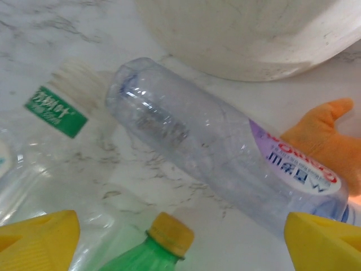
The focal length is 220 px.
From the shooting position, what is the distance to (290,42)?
4.56 inches

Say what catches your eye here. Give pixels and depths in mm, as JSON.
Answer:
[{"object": "yellow-capped green bottle", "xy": [166, 234], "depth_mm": 144}, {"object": "purple label", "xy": [294, 164], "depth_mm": 123}]

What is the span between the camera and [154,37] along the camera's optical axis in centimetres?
19.5

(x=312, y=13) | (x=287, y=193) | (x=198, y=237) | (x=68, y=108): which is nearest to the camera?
(x=312, y=13)

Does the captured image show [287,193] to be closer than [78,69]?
Yes

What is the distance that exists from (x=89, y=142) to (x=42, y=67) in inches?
3.30

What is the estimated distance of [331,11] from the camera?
0.091 meters

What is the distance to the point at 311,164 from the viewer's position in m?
0.127

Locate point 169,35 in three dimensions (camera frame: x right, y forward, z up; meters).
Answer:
(-0.008, 0.161, 0.074)

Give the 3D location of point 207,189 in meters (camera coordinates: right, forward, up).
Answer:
(0.022, 0.176, -0.041)

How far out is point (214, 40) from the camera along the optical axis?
0.430ft

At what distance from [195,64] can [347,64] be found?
129mm

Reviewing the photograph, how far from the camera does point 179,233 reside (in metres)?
0.146

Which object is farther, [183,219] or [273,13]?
[183,219]

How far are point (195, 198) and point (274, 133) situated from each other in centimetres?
8.4

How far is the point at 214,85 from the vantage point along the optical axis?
0.617 feet

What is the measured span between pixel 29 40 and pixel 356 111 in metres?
0.288

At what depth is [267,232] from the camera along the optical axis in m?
0.170
